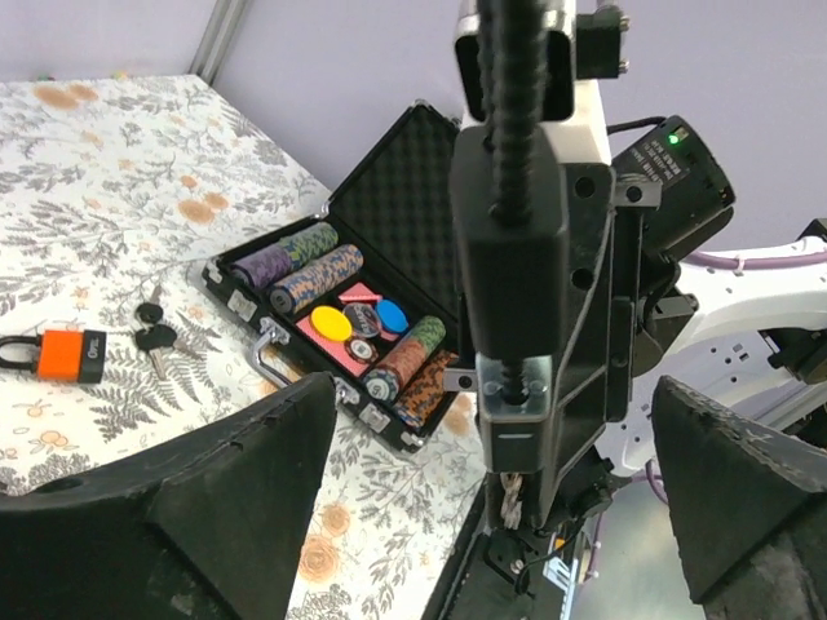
The orange padlock at (69, 361) lies roughly 443 millimeters from the fingertips.
